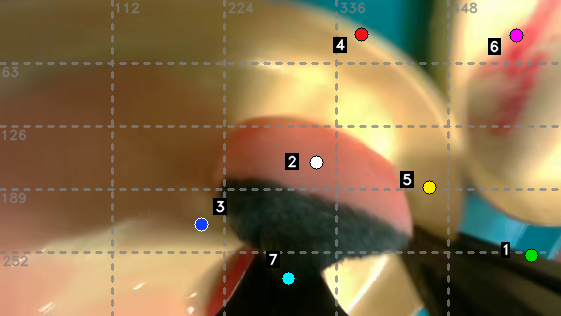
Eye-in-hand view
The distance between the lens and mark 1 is 10.3cm.
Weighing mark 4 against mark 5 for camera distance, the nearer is mark 4.
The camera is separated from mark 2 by 9.4cm.
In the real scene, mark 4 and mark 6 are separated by 6.2cm, point to point.
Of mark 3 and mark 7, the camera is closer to mark 7.
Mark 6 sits 9.8cm from the camera.
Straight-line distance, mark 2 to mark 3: 4.5cm.
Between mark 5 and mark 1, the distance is 4.1cm.
